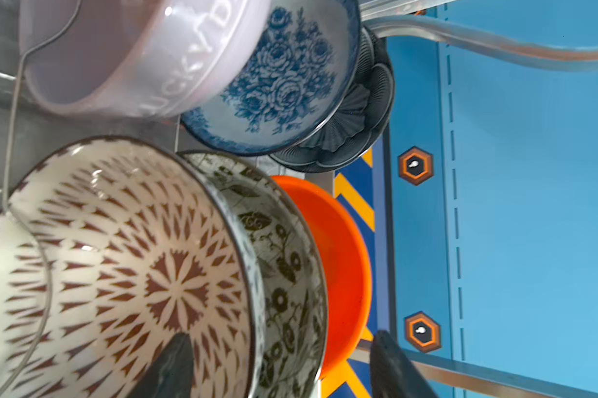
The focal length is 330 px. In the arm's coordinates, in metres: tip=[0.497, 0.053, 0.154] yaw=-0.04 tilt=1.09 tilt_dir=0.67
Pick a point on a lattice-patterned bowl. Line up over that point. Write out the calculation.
Lattice-patterned bowl: pixel (128, 273)
Going straight down, the gripper lands at: (125, 304)
Error right in the picture ≈ 0.001 m
Error up in the picture ≈ 0.012 m
Picture right, in the arm's axes = (cos(yaw), sin(yaw)) = (cos(-0.04), sin(-0.04)) = (0.999, -0.040)
Picture up, in the arm's axes = (-sin(yaw), cos(yaw)) = (0.040, 0.999)
Move = error right × picture right + error up × picture up = 0.001 × (0.999, -0.040) + 0.012 × (0.040, 0.999) = (0.001, 0.012) m
New position = tip + move = (0.497, 0.053) + (0.001, 0.012) = (0.498, 0.065) m
Distance to move = √(0.001² + 0.012²) = 0.012 m
Lined up already (within 0.02 m)? 0.012 < 0.02, so yes
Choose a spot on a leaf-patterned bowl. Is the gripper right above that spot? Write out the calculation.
Leaf-patterned bowl: pixel (281, 273)
Going straight down, the gripper lands at: (125, 304)
Error right in the picture ≈ 0.059 m
Error up in the picture ≈ 0.009 m
Picture right, in the arm's axes = (cos(yaw), sin(yaw)) = (cos(-0.04), sin(-0.04)) = (0.999, -0.040)
Picture up, in the arm's axes = (-sin(yaw), cos(yaw)) = (0.040, 0.999)
Move = error right × picture right + error up × picture up = 0.059 × (0.999, -0.040) + 0.009 × (0.040, 0.999) = (0.059, 0.007) m
New position = tip + move = (0.497, 0.053) + (0.059, 0.007) = (0.556, 0.060) m
Distance to move = √(0.059² + 0.007²) = 0.059 m
Lined up (within 0.02 m)? 0.059 ≥ 0.02, so no
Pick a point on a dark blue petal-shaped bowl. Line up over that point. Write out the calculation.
Dark blue petal-shaped bowl: pixel (362, 120)
Going straight down, the gripper lands at: (125, 304)
Error right in the picture ≈ 0.172 m
Error up in the picture ≈ 0.112 m
Picture right, in the arm's axes = (cos(yaw), sin(yaw)) = (cos(-0.04), sin(-0.04)) = (0.999, -0.040)
Picture up, in the arm's axes = (-sin(yaw), cos(yaw)) = (0.040, 0.999)
Move = error right × picture right + error up × picture up = 0.172 × (0.999, -0.040) + 0.112 × (0.040, 0.999) = (0.176, 0.105) m
New position = tip + move = (0.497, 0.053) + (0.176, 0.105) = (0.673, 0.158) m
Distance to move = √(0.176² + 0.105²) = 0.205 m
Lined up already (within 0.02 m)? 0.205 ≥ 0.02, so no
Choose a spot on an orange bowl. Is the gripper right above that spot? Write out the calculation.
Orange bowl: pixel (342, 263)
Going straight down, the gripper lands at: (125, 304)
Error right in the picture ≈ 0.102 m
Error up in the picture ≈ 0.011 m
Picture right, in the arm's axes = (cos(yaw), sin(yaw)) = (cos(-0.04), sin(-0.04)) = (0.999, -0.040)
Picture up, in the arm's axes = (-sin(yaw), cos(yaw)) = (0.040, 0.999)
Move = error right × picture right + error up × picture up = 0.102 × (0.999, -0.040) + 0.011 × (0.040, 0.999) = (0.102, 0.007) m
New position = tip + move = (0.497, 0.053) + (0.102, 0.007) = (0.599, 0.060) m
Distance to move = √(0.102² + 0.007²) = 0.102 m
Lined up (within 0.02 m)? 0.102 ≥ 0.02, so no
